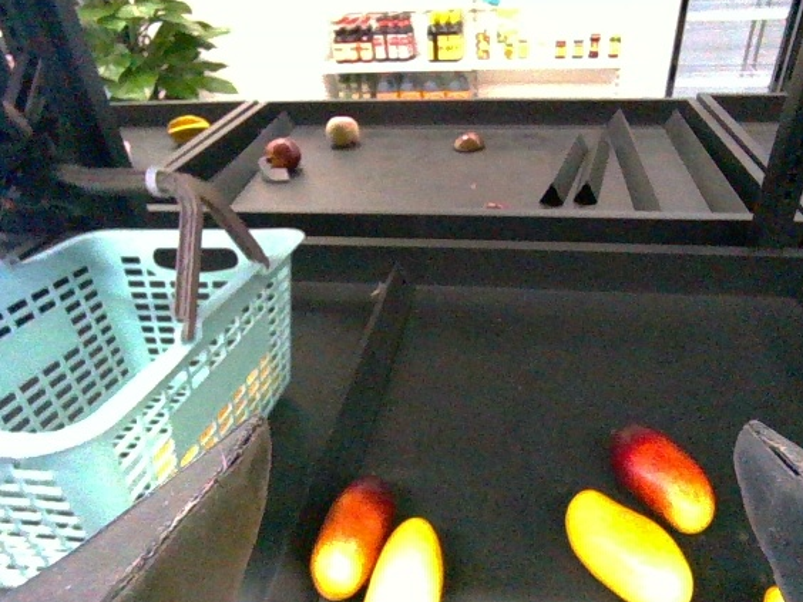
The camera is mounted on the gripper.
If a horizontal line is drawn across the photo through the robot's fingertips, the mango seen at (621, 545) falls below it.
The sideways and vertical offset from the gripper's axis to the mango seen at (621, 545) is 12.8 cm right and 33.1 cm down.
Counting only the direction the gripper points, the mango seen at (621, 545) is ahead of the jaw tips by 23.0 cm.
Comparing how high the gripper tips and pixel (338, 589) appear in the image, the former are higher.
